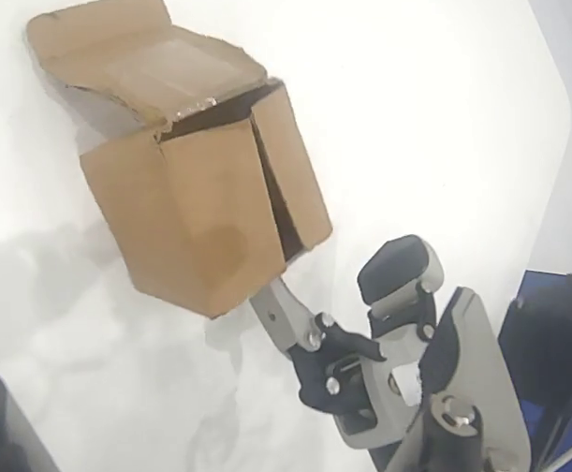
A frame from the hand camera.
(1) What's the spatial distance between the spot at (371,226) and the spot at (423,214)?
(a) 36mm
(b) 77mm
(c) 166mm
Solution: (b)
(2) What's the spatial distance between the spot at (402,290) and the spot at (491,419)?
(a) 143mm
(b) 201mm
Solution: (b)
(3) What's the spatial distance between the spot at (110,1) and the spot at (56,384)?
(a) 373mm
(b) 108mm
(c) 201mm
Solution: (c)
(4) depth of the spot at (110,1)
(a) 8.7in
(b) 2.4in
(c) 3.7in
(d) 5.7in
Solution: (a)
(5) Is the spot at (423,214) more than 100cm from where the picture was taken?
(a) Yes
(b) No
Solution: (b)
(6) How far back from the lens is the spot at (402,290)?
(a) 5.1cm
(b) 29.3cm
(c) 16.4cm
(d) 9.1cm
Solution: (b)
